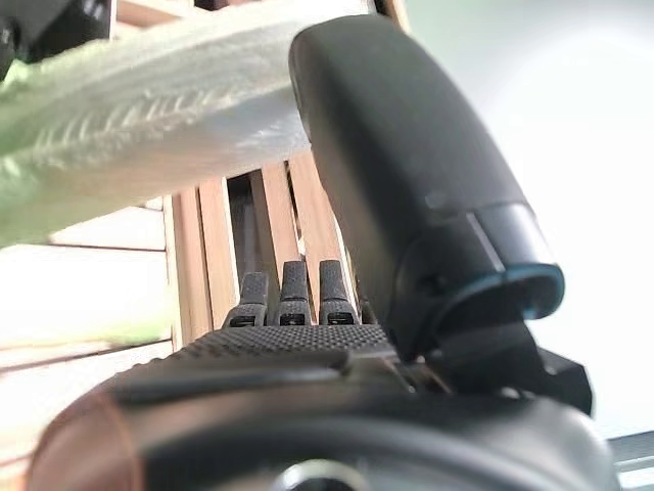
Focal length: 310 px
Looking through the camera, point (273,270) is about 506 mm away.
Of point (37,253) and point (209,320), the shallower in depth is point (37,253).
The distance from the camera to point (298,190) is 494 mm.
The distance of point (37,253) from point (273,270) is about 309 mm.
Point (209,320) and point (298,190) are 255 mm apart.
